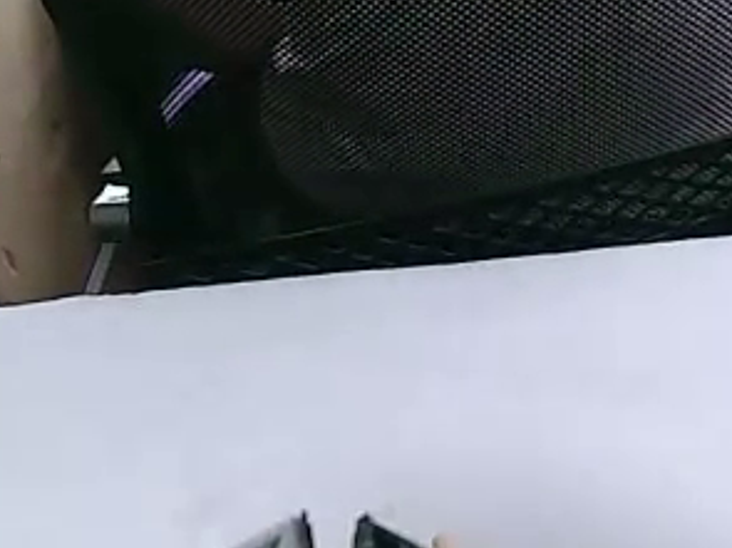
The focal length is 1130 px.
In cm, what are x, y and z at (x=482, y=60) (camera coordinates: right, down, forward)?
(6.0, -10.9, 58.6)

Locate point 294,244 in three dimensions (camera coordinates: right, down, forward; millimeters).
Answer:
(-42, -17, 664)

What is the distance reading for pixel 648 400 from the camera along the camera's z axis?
1.147ft

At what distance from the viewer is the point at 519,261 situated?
41.6cm

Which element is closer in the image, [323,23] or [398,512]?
[398,512]

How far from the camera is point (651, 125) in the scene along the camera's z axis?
618 millimetres

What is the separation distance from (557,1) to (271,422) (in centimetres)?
30.3

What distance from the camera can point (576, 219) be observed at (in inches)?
26.04

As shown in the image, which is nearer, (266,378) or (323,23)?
(266,378)

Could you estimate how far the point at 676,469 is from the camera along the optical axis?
32.5cm

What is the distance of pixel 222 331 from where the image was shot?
397 millimetres

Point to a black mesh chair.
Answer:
(455, 33)

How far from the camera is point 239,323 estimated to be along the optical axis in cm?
40.0

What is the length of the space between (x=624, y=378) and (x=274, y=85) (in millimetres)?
303

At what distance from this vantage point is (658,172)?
2.108 feet

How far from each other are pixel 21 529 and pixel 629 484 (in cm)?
17.7

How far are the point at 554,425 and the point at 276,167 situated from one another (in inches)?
12.98

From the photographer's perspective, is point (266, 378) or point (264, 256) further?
point (264, 256)
